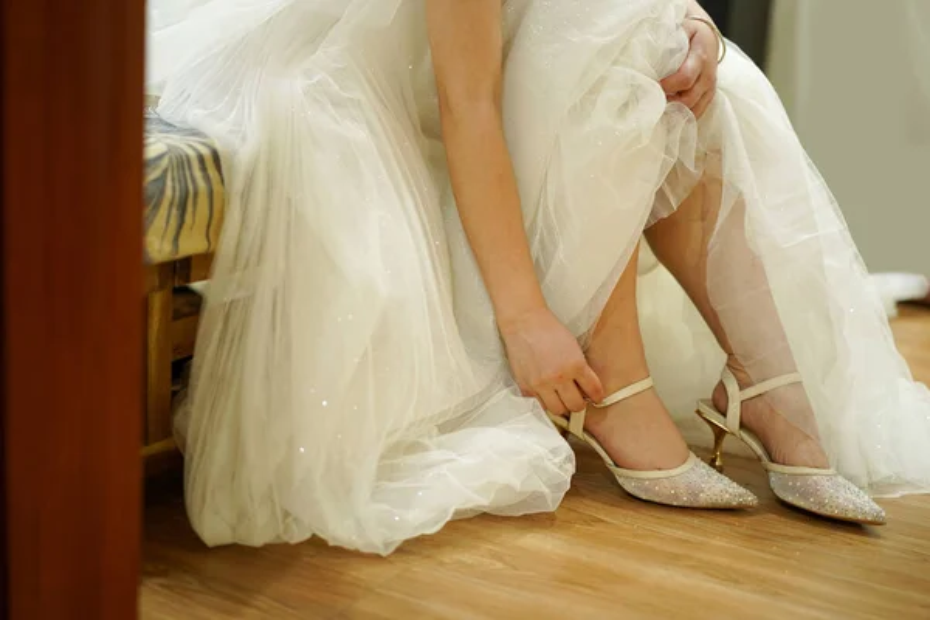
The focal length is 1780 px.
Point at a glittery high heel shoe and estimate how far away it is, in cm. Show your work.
Pixel: (662, 481)
Endpoints: (549, 414), (750, 507)
Span in pixels = sqrt((750 - 549)**2 + (507 - 414)**2) = 221 px
True span ~ 24.0 cm
Depth = focal length * true span / span in pixels = 1780 * 24.0 / 221 = 193.3 cm
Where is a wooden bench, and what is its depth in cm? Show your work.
Pixel: (174, 262)
Endpoints: (158, 454), (186, 129)
Span in pixels = sqrt((186 - 158)**2 + (454 - 129)**2) = 326 px
True span ~ 32.0 cm
Depth = focal length * true span / span in pixels = 1780 * 32.0 / 326 = 174.7 cm
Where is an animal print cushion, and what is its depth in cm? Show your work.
Pixel: (180, 192)
Endpoints: (175, 126), (185, 256)
Span in pixels = sqrt((185 - 175)**2 + (256 - 126)**2) = 130 px
True span ~ 12.6 cm
Depth = focal length * true span / span in pixels = 1780 * 12.6 / 130 = 172.5 cm
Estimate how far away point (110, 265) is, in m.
1.333
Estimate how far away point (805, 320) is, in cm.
202.2
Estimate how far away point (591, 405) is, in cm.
195.3
